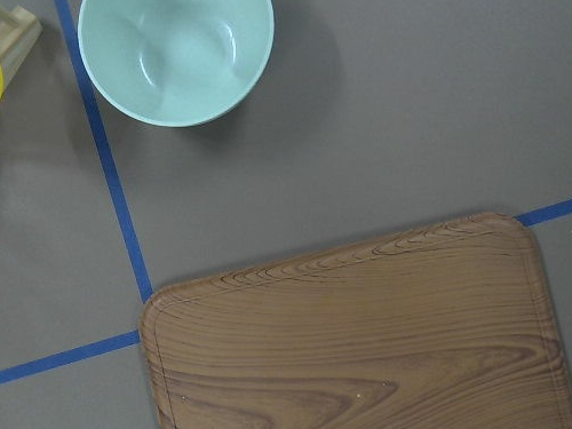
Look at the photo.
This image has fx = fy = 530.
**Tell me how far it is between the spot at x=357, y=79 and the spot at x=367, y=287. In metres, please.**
About 0.159 m.

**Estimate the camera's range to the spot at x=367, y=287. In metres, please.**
About 0.388 m.

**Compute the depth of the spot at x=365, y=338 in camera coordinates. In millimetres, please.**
About 385 mm.

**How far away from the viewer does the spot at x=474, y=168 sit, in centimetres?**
About 40.7 cm.

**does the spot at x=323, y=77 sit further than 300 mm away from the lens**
Yes.

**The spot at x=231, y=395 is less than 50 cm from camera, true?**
Yes.

